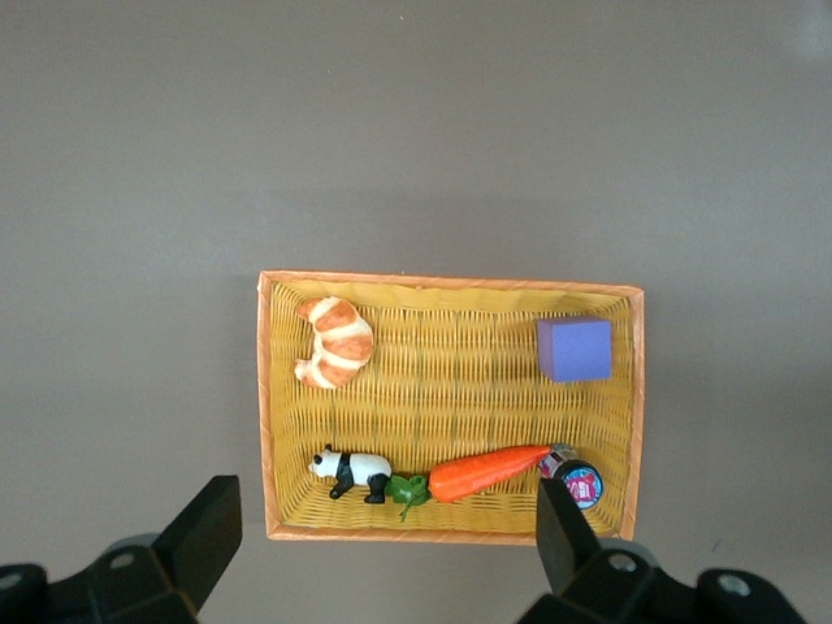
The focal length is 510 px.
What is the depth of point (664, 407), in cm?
59.8
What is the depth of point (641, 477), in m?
0.605
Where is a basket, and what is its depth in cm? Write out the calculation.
Location: (451, 386)
Endpoints: (260, 404), (642, 412)
Size in the image = sqrt((642 - 260)**2 + (412 - 404)**2) = 382 px
Actual size ~ 39.9 cm
Depth = focal length * actual size / size in the image = 510 * 39.9 / 382 = 53.3 cm
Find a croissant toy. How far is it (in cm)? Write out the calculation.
Location: (342, 350)
Endpoints: (333, 388), (336, 298)
Size in the image = sqrt((336 - 333)**2 + (388 - 298)**2) = 90 px
Actual size ~ 9.5 cm
Depth = focal length * actual size / size in the image = 510 * 9.5 / 90 = 53.8 cm
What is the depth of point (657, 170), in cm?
57.3
